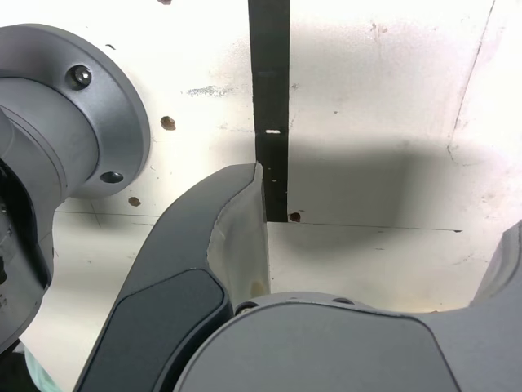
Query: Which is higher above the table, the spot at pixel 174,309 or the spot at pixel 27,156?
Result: the spot at pixel 174,309
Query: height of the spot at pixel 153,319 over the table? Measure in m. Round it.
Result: 0.14 m
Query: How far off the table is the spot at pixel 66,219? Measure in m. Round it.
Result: 0.00 m
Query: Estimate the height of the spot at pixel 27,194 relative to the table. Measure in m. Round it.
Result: 0.07 m
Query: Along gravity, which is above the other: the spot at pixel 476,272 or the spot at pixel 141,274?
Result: the spot at pixel 141,274
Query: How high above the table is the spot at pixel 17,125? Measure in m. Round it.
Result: 0.05 m
